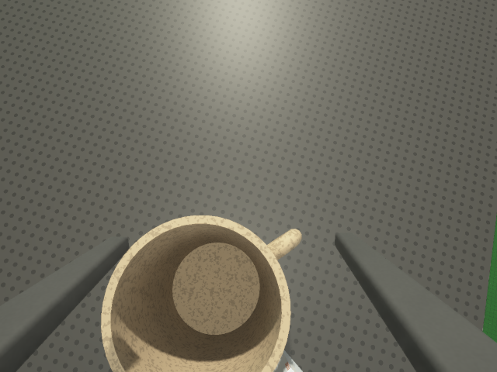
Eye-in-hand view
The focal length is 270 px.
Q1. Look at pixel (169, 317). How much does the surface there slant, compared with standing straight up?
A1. 2°

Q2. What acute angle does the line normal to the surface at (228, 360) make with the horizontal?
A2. 1°

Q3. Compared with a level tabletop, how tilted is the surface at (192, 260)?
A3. 0°

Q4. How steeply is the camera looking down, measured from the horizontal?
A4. 74°

